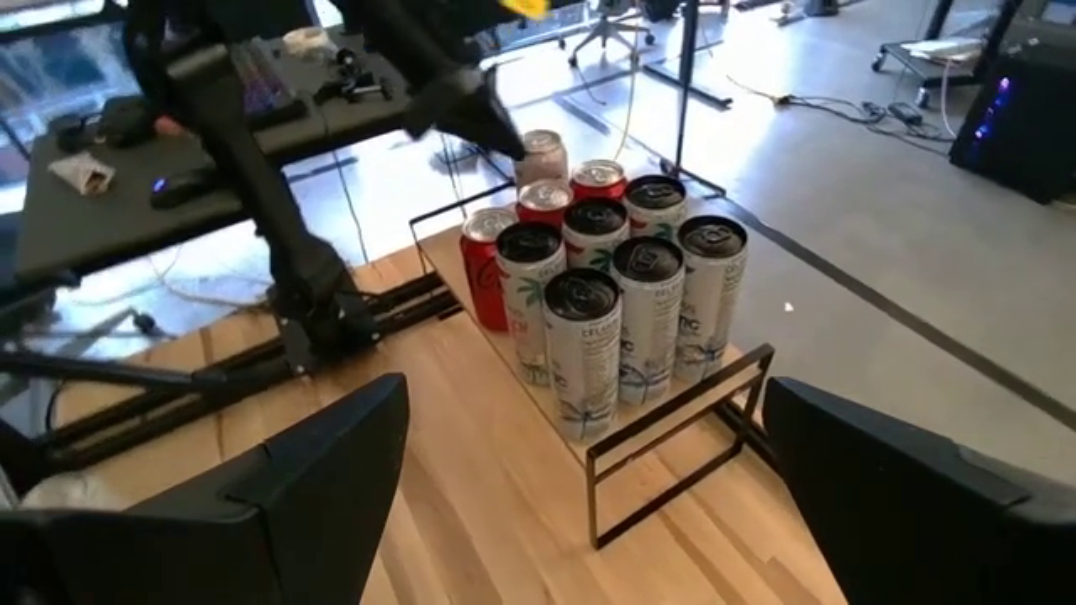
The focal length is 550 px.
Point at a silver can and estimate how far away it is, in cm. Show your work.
Position in the image: (596, 217)
Opposite edges: (564, 235), (627, 235)
Span in the image = 627 - 564 = 63 px
Physical span ~ 5.3 cm
Depth = focal length * physical span / span in the image = 550 * 5.3 / 63 = 46.3 cm
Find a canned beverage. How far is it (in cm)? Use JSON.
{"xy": [712, 236], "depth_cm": 43.4}
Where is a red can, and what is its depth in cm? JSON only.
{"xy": [476, 266], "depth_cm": 53.5}
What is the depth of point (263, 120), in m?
1.003
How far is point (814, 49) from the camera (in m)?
3.682
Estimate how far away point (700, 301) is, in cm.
44.3
